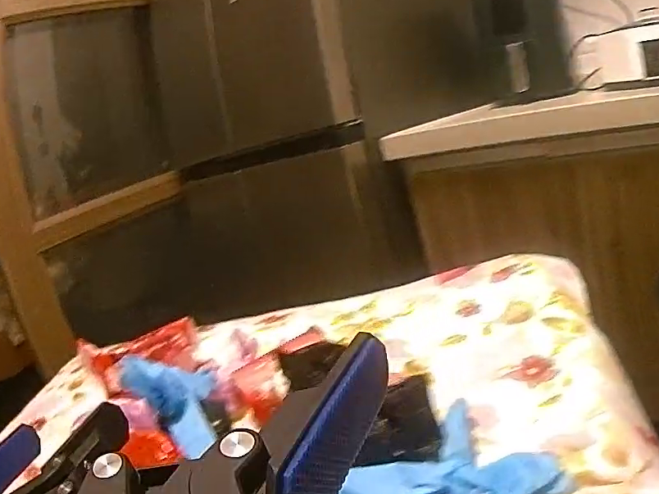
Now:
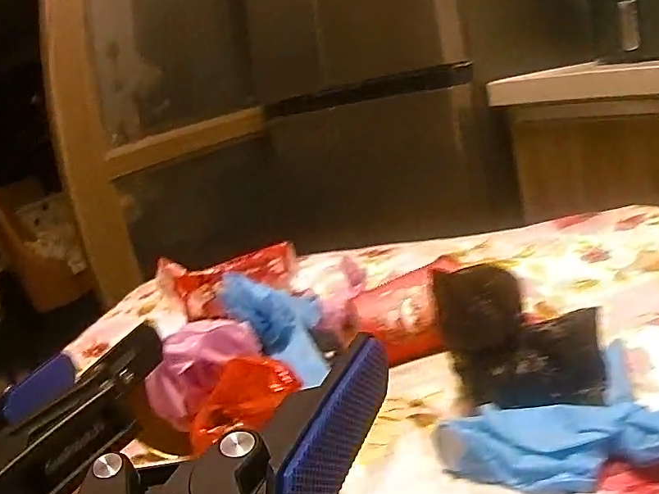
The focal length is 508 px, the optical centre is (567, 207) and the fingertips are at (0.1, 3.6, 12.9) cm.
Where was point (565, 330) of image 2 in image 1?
[400, 396]
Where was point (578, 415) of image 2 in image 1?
[413, 471]
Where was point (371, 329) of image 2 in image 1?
[251, 399]
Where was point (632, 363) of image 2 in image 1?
[477, 418]
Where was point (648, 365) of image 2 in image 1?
[494, 419]
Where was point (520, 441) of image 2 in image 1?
out of view
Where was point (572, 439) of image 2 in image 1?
[408, 493]
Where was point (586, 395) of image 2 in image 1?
[425, 452]
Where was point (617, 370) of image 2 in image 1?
[455, 428]
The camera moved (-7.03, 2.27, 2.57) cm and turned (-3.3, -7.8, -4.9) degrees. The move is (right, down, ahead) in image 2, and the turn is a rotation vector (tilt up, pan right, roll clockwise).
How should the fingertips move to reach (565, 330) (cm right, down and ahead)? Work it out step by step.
In image 1: (400, 396)
Lens distortion: too large to triangulate
Estimated depth ≈ 27.2 cm
Right of the camera = (x − centre x) × depth ÷ focal length = (565 − 567) × 27.2 ÷ 508 = -0.1 cm
Down from the camera = (y − centre y) × depth ÷ focal length = (330 − 207) × 27.2 ÷ 508 = 6.6 cm
From the fingertips = (right, down, depth) − fingertips = (-0.1, 6.6, 27.2) − (0.1, 3.6, 12.9) = (-0.2, 3.0, 14.3) cm
Is that point where the fingertips would close? no
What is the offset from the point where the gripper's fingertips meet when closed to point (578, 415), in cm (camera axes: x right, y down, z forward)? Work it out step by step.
In image 1: (413, 471)
Lens distortion: too large to triangulate
Estimated depth ≈ 24.5 cm
Right of the camera ≈ 0.5 cm
Down from the camera ≈ 10.7 cm
From the fingertips = (right, down, depth) − fingertips = (0.5, 10.7, 24.5) − (0.1, 3.6, 12.9) = (0.4, 7.1, 11.6) cm
Is that point where the fingertips would close? no
